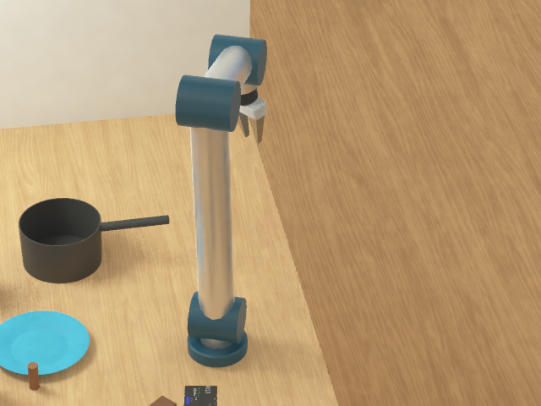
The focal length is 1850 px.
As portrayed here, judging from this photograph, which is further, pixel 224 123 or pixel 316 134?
pixel 316 134

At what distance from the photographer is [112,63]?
4.98m

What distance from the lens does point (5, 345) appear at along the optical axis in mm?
4279

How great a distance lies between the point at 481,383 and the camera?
17.113ft

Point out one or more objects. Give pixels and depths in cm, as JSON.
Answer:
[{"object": "cylinder", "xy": [33, 375], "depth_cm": 414.0}, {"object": "pot", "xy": [68, 238], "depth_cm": 462.4}]

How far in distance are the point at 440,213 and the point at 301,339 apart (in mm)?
1656

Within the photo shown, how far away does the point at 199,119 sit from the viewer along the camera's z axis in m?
3.79

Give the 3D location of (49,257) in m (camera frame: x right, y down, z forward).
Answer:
(-0.529, 0.131, 4.437)

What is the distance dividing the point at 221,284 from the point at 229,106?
0.51 meters

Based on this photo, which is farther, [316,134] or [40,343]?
[316,134]

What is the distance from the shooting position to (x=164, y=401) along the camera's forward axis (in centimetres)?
407.5

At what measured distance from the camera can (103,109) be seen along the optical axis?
505.9 centimetres

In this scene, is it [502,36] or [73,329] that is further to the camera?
[502,36]

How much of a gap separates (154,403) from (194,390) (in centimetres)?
23.0

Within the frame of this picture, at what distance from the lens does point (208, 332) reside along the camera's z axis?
4196 mm

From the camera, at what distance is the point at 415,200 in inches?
233.91

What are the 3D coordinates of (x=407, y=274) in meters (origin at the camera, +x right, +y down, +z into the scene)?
(0.414, 0.217, 5.623)

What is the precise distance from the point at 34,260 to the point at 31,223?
0.14 m
